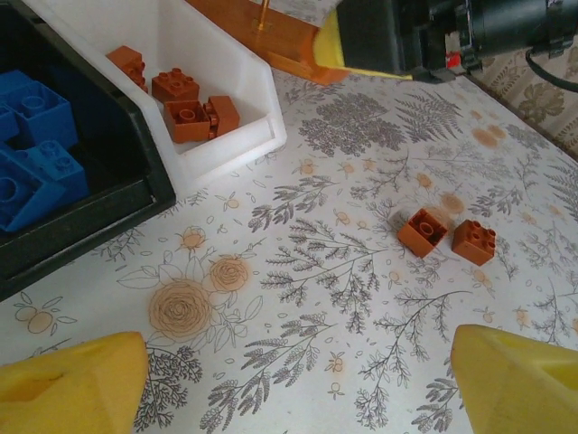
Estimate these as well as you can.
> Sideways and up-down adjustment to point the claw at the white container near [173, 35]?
11.5 cm to the left, then 8.2 cm up
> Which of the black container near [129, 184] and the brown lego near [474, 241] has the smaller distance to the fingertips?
The black container
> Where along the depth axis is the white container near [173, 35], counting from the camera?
Roughly 33.1 cm
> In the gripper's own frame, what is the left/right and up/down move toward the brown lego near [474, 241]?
16.6 cm to the right, then 8.9 cm down
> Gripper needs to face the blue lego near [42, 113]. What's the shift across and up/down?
16.9 cm to the left, then 3.3 cm up
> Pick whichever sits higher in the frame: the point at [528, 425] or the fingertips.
The fingertips
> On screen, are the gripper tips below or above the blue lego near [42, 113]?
Below
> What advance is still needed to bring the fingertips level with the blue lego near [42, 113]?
Roughly 17.0 cm
